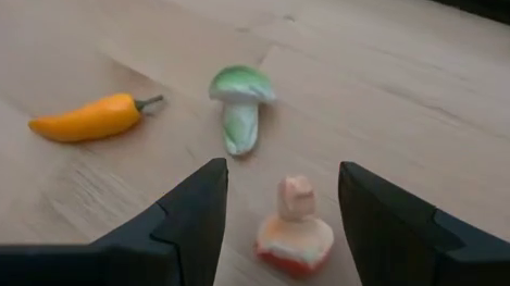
Query: Looking down from my wrist, is the orange pepper at column 89, row 119 off to my left? Answer yes or no.
Result: yes
